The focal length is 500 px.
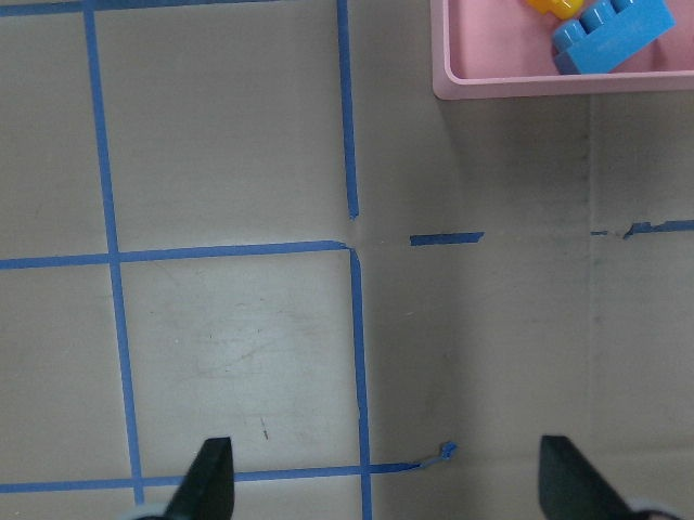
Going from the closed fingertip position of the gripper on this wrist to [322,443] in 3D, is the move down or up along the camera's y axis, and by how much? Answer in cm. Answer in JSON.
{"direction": "down", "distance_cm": 13.3}

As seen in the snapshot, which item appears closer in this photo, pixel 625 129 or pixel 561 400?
pixel 625 129

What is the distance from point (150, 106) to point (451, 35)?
0.297 metres

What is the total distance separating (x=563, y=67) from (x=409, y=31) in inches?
5.84

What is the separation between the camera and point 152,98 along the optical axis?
48.4 cm

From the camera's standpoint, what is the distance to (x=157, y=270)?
1.654ft

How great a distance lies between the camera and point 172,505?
112mm

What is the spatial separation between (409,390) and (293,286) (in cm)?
16.2

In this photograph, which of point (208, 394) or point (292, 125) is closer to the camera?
point (292, 125)

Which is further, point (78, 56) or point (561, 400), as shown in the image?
point (561, 400)

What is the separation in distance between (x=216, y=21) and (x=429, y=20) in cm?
20.3

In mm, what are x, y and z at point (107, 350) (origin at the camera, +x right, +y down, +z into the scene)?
(-247, 90, 513)

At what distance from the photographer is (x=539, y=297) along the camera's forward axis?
20.16 inches

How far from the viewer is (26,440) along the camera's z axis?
52.3 centimetres

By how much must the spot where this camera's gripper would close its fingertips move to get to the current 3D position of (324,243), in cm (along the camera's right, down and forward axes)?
(-3.8, -7.6, 34.3)

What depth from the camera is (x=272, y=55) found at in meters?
0.481

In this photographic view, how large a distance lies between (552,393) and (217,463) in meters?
0.473

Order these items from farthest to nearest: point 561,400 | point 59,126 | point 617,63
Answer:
point 561,400
point 59,126
point 617,63

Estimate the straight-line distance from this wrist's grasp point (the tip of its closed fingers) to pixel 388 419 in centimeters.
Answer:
38.2

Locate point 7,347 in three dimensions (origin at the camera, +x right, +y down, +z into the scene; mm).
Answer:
(-350, 87, 511)

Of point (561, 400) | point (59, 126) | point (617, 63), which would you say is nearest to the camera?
point (617, 63)

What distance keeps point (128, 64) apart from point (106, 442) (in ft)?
1.257

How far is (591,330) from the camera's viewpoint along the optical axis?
0.517m

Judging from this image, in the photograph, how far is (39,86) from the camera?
18.96 inches

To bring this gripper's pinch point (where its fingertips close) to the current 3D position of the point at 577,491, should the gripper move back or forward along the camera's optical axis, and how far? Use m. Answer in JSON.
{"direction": "back", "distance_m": 0.040}

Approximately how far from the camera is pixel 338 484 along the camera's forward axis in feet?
1.749

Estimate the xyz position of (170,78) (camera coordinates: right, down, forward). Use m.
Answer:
(-0.172, -0.177, 0.483)
